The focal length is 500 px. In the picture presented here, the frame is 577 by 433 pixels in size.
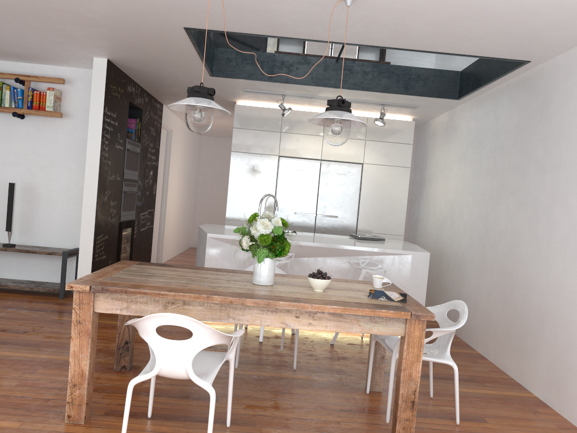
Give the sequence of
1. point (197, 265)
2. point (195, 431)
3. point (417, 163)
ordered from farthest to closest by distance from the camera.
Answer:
point (417, 163) > point (197, 265) > point (195, 431)

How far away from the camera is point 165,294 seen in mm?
2545

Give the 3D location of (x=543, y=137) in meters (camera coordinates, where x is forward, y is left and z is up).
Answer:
(3.83, -1.96, 0.61)

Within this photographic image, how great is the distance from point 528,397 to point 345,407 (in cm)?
145

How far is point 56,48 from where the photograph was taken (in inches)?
190

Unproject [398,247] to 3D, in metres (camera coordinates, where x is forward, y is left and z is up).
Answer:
(4.92, -1.08, -0.31)

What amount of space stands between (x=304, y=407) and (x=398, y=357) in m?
0.73

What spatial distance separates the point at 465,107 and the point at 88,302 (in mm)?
4538

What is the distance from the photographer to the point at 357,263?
480cm

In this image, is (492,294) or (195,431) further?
(492,294)

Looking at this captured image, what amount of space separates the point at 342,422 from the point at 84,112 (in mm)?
4403

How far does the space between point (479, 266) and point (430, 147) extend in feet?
7.76

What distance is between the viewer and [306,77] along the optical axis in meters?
5.37

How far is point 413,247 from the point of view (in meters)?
5.06

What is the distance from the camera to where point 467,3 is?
295cm

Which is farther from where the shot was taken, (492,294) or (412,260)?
(412,260)

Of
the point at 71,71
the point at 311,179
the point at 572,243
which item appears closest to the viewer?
the point at 572,243

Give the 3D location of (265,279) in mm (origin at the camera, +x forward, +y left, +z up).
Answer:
(2971, 139, -377)

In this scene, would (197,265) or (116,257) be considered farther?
(116,257)

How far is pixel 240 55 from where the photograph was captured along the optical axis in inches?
211

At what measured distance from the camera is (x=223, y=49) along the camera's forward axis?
210 inches

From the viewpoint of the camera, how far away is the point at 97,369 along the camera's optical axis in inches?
133

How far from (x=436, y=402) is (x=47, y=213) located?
14.8 ft
